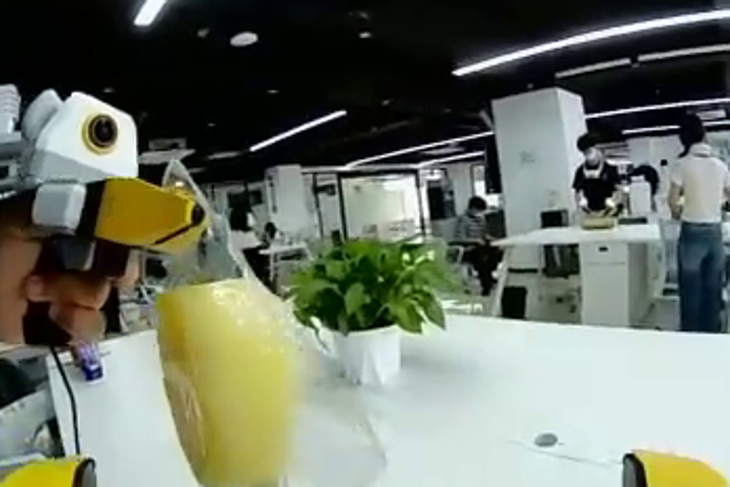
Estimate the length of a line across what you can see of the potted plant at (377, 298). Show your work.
Actual size: about 27.3 cm
Opposite edges: (334, 334), (433, 253)
Apparent size = sqrt((433 - 334)^2 + (334 - 253)^2) = 128 px
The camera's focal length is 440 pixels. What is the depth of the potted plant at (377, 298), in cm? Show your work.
Depth = focal length * actual size / apparent size = 440 * 27.3 / 128 = 93.8 cm
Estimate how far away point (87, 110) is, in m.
0.228
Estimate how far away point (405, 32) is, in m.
3.454
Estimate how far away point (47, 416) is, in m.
1.142
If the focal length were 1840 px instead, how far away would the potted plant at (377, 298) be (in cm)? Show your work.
Depth = focal length * actual size / apparent size = 1840 * 27.3 / 128 = 392.4 cm
